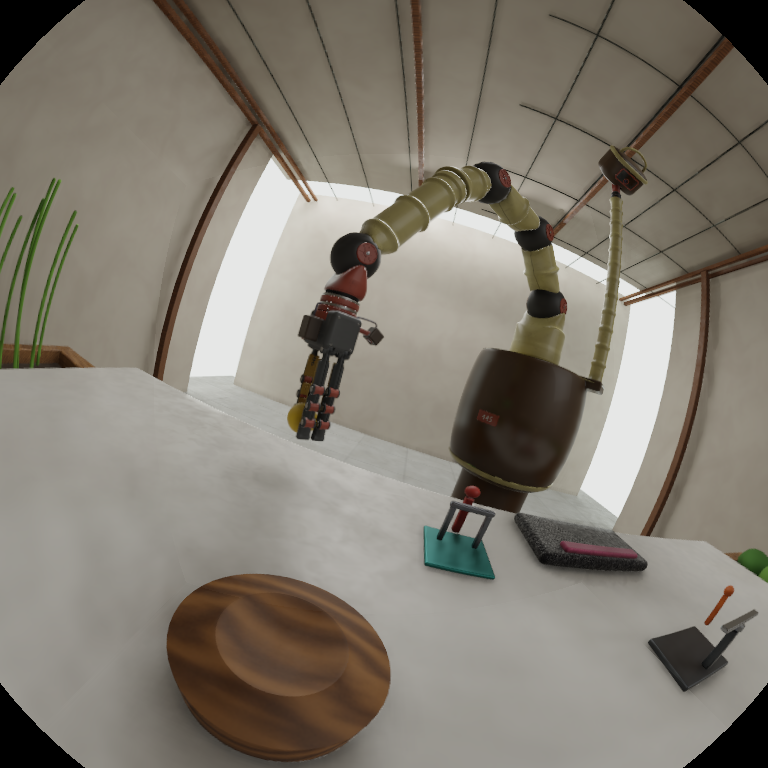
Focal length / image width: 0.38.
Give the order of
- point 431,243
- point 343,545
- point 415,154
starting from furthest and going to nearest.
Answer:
point 431,243 > point 415,154 > point 343,545

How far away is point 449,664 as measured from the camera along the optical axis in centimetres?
14.7

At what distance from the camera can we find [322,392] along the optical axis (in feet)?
1.373

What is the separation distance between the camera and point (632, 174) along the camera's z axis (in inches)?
21.33

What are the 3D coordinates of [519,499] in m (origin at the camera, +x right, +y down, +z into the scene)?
(0.393, 0.335, 0.743)

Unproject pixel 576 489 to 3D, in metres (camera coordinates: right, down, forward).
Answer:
(2.730, 1.496, 3.355)

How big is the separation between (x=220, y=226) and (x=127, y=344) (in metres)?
1.478

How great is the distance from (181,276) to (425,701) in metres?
2.829

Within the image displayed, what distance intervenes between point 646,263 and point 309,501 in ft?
12.574

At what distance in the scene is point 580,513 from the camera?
2.655 m

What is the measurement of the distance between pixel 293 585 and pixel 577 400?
757 mm

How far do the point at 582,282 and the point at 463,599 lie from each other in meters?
4.319

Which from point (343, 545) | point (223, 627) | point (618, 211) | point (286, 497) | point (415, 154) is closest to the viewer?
point (223, 627)

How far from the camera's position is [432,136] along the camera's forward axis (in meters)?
1.869

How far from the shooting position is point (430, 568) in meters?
0.278

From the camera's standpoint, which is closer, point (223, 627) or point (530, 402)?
point (223, 627)

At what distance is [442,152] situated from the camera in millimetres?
2052

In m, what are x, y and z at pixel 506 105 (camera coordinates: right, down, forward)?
(0.854, -1.941, 1.254)

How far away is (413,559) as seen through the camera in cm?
28.9

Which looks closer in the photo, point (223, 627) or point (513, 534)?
point (223, 627)

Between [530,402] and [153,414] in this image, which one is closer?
[153,414]

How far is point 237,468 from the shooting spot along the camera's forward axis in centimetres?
36.1

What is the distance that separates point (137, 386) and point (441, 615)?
0.671 m
